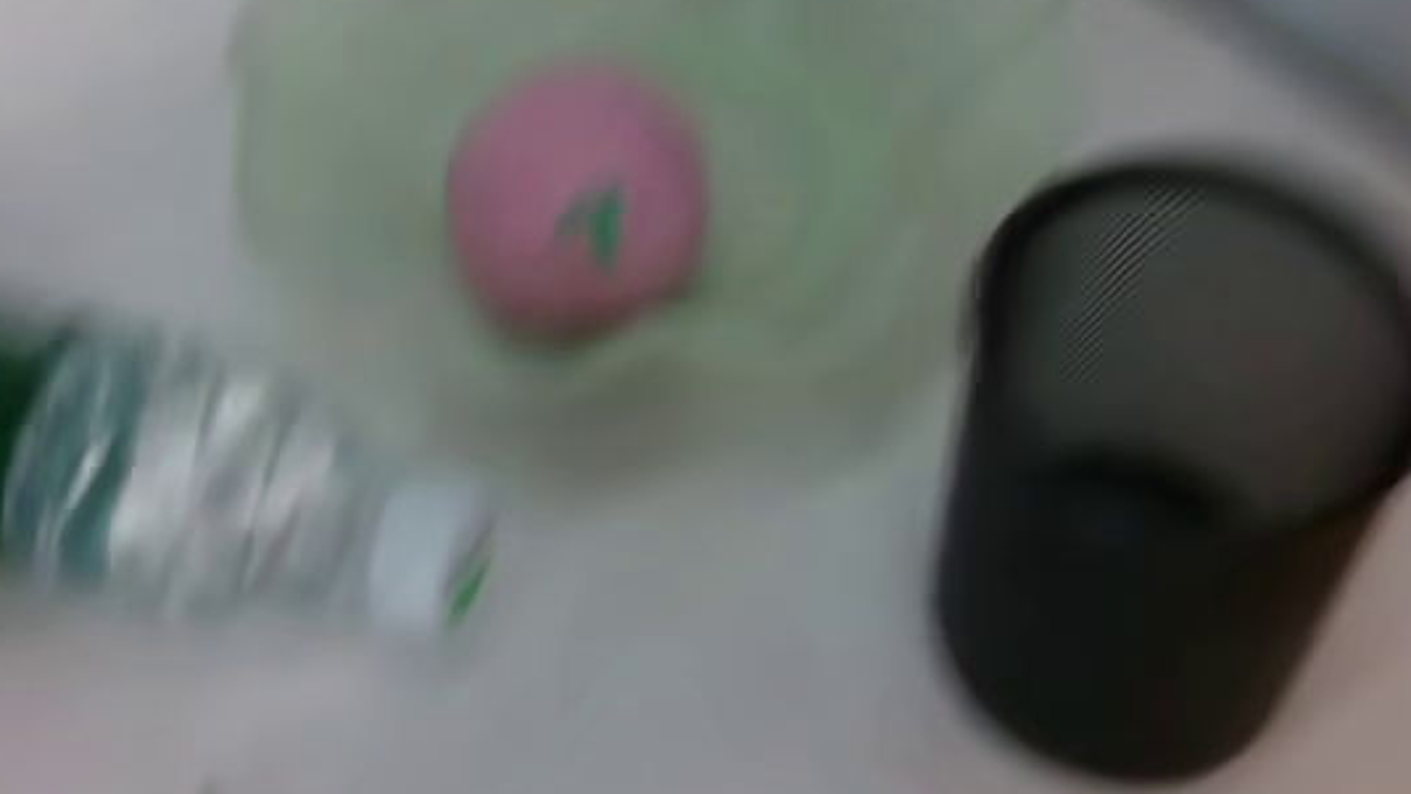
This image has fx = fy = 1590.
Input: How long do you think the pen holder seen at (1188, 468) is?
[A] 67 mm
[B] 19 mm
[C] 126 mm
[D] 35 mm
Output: [C]
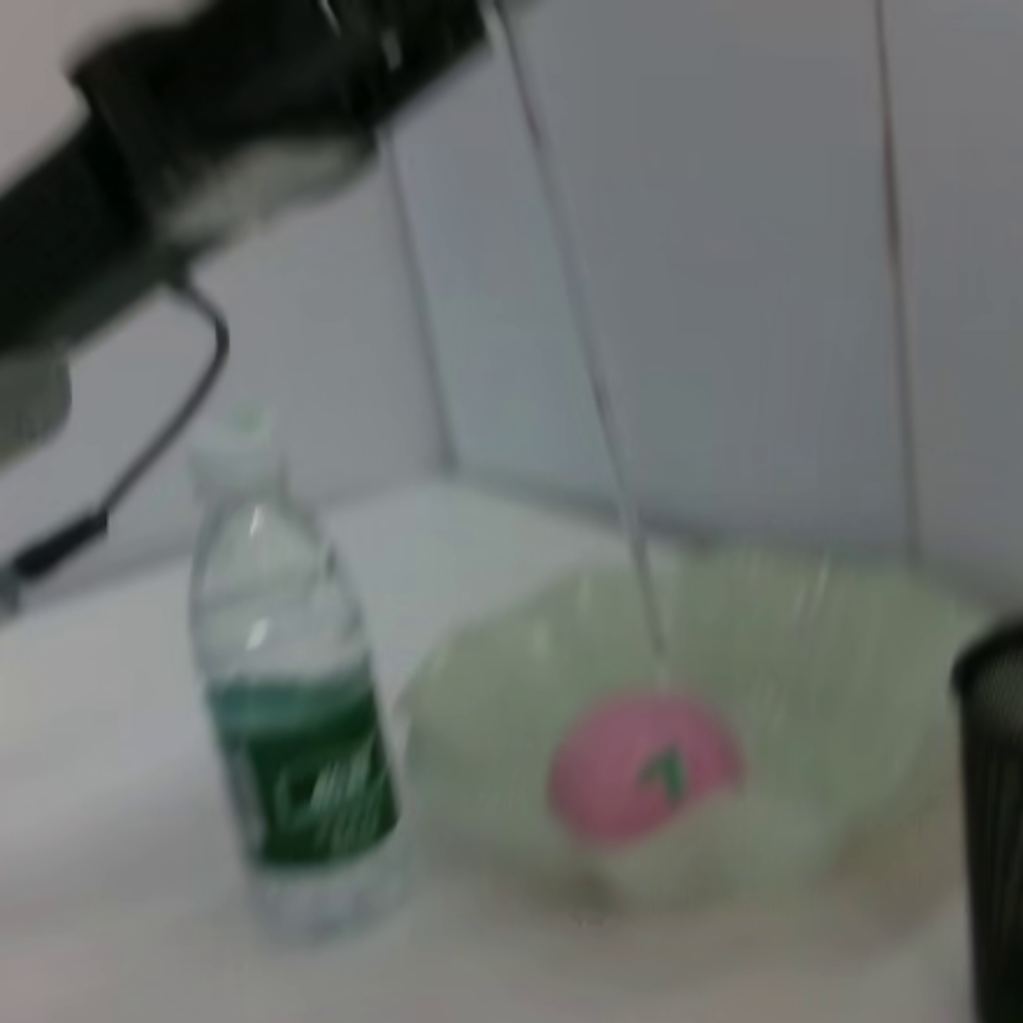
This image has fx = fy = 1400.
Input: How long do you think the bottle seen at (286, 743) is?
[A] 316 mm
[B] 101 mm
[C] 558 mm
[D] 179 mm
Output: [D]
